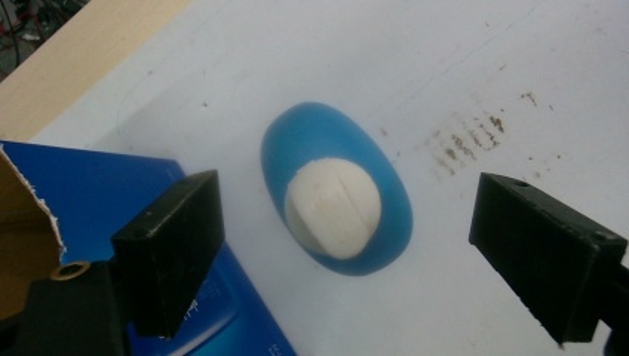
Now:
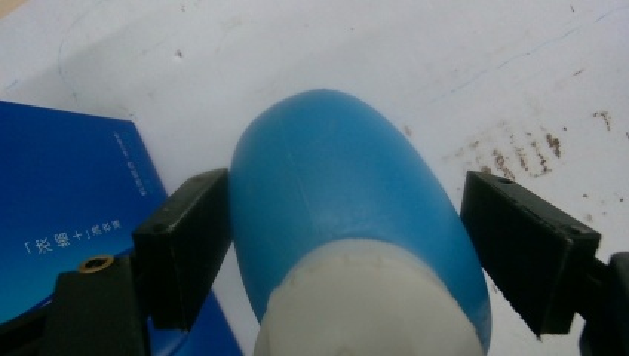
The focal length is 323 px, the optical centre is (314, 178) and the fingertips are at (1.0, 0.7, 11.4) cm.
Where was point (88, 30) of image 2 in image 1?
[136, 99]
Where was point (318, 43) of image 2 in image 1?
[306, 79]
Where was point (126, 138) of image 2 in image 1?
[174, 172]
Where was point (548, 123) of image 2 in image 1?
[489, 108]
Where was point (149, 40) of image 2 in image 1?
[181, 99]
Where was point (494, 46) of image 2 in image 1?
[436, 60]
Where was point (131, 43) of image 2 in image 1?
[168, 103]
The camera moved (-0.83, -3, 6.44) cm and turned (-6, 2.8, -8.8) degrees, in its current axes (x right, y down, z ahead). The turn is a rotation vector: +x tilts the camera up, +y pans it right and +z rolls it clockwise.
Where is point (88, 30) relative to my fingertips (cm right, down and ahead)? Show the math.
Match in image 1: (136, 99)
Lens distortion: small
With the camera's turn undone = (136, 99) rotated by (6, -2.8, 8.8) degrees = (126, 30)
Shift in x = 126 − 88 = 38 px
Pixels from centre = 126 − 314 = -188 px
Depth = (focal length × move right − pixels from centre × move ahead) ÷ shift = (323 × (-0.83) − (-188) × 6.44) ÷ 38 = (-268.09 − (-1210.72)) ÷ 38 = 942.63 ÷ 38 = 24.8 cm
Right of the camera ≈ -17.6 cm
Down from the camera ≈ -11.5 cm
From the fingertips = (right, down, depth) − fingertips = (-17.6, -11.5, 24.8) − (1.0, 0.7, 11.4) = (-18.6, -12.2, 13.4) cm
Between the fingers? no
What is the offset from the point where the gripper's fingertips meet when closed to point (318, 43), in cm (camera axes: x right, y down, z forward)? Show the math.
Match in image 1: (306, 79)
Lens distortion: small
With the camera's turn undone = (306, 79) rotated by (6, -2.8, 8.8) degrees = (308, 39)
Shift in x = 308 − 318 = -10 px
Pixels from centre = 308 − 314 = -6 px
Depth = (focal length × move right − pixels from centre × move ahead) ÷ shift = (323 × (-0.83) − (-6) × 6.44) ÷ (-10) = (-268.09 − (-38.64)) ÷ (-10) = -229.45 ÷ (-10) = 22.9 cm
Right of the camera = (x − centre x) × depth ÷ focal length = (318 − 314) × 22.9 ÷ 323 = 0.3 cm
Down from the camera = (y − centre y) × depth ÷ focal length = (43 − 178) × 22.9 ÷ 323 = -9.6 cm
From the fingertips = (right, down, depth) − fingertips = (0.3, -9.6, 22.9) − (1.0, 0.7, 11.4) = (-0.7, -10.3, 11.5) cm
Between the fingers? no
